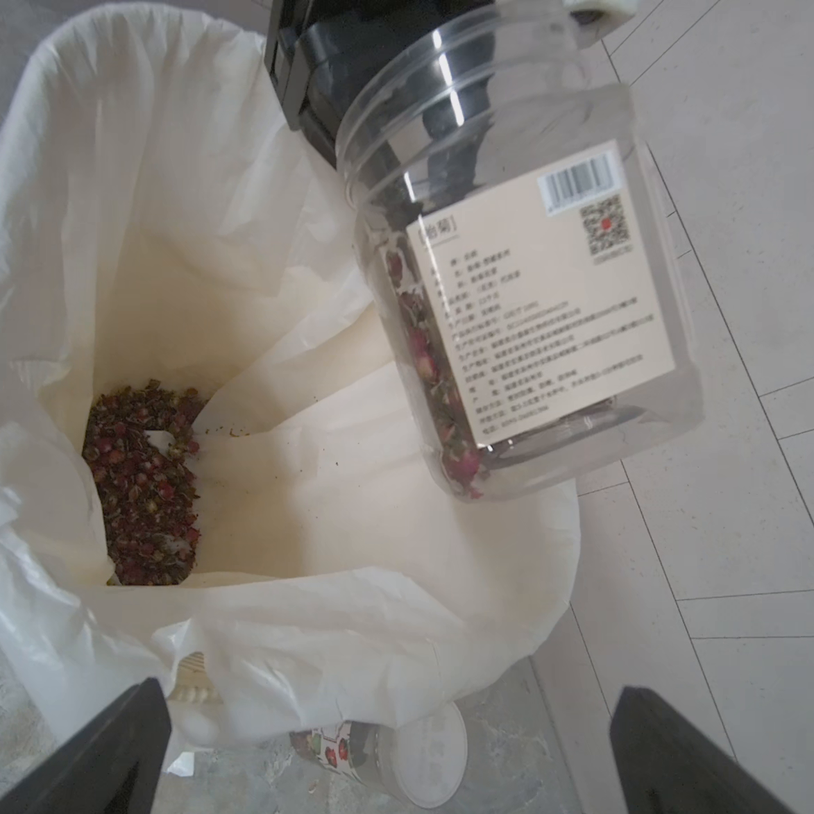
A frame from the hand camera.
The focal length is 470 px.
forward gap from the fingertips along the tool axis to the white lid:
12.3 cm
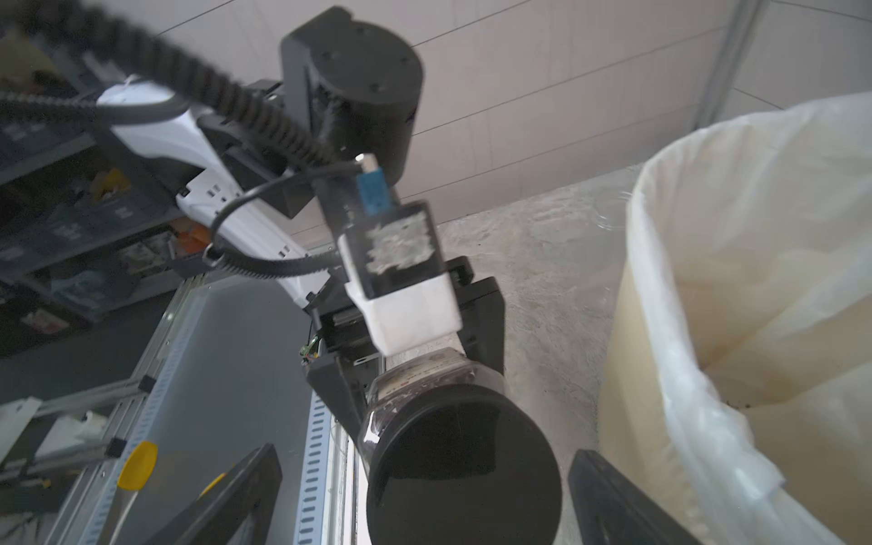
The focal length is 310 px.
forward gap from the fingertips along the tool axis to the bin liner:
17.7 cm
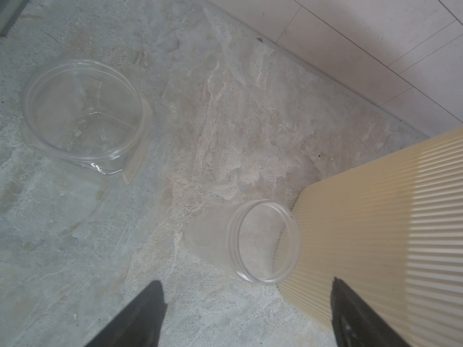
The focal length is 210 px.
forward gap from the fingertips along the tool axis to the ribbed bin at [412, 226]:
6.9 cm
